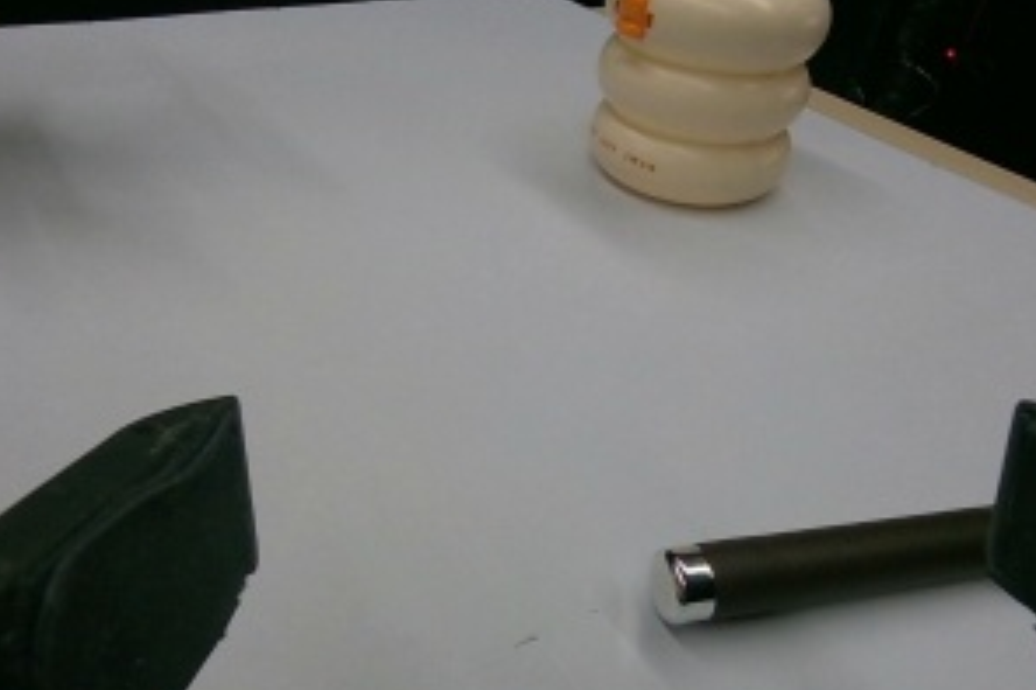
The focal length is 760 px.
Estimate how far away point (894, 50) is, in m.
1.784
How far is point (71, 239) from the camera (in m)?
0.304
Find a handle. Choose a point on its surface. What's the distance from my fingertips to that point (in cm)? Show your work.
Where the fingertips would meet: at (615, 421), depth ≈ 11.2 cm
Handle: at (831, 565), depth ≈ 19.1 cm
Forward = object depth − fingertip depth = 19.1 − 11.2 = 7.9 cm
Right of the fingertips ≈ 6.1 cm
Down from the fingertips ≈ 4.1 cm
Total distance = √(forward² + right² + down²) = √(7.9² + 6.1² + 4.1²) = 10.8 cm
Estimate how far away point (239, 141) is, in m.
0.387
